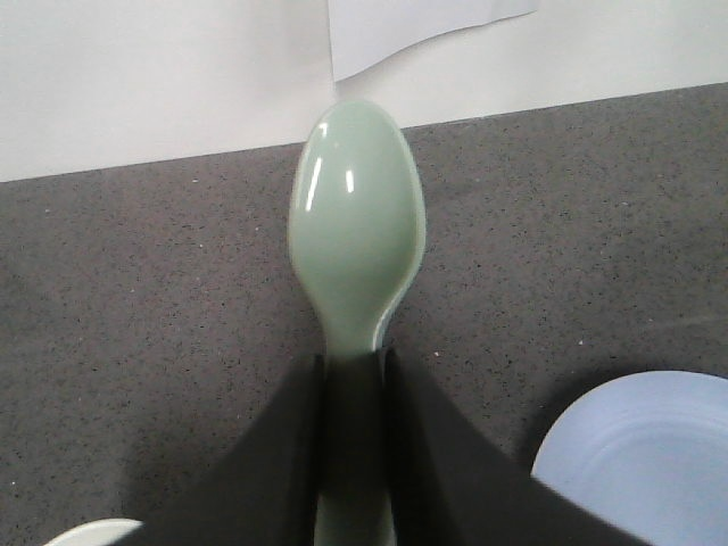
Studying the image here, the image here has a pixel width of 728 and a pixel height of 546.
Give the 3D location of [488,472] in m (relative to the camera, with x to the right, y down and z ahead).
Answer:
(0.018, 0.029, 0.073)

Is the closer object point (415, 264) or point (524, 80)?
point (415, 264)

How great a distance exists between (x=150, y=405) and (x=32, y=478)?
0.298 ft

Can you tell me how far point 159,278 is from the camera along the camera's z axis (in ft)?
1.614

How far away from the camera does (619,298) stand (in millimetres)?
437

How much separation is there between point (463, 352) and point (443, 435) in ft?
1.154

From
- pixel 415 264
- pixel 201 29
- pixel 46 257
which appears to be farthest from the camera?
pixel 46 257

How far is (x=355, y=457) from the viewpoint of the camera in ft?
0.331

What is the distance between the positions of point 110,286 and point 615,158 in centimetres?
47.1

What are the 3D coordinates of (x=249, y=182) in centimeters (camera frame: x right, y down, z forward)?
(-9.6, -6.3, 54.8)

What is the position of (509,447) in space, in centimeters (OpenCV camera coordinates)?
(10.8, 13.4, 37.6)

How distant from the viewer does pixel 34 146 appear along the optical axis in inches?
21.22

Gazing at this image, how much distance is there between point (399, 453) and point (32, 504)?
400 millimetres

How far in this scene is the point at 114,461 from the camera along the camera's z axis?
402 millimetres

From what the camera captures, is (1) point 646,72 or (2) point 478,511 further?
(1) point 646,72

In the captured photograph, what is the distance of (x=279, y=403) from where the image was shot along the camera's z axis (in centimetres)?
9.4

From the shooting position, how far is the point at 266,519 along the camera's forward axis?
6.3cm

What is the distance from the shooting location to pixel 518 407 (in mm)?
391

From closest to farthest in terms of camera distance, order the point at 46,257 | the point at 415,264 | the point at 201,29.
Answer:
1. the point at 415,264
2. the point at 201,29
3. the point at 46,257

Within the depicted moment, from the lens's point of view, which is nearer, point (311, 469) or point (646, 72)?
point (311, 469)

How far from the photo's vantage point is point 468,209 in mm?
504

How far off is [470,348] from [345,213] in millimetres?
329

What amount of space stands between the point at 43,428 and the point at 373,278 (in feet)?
1.324
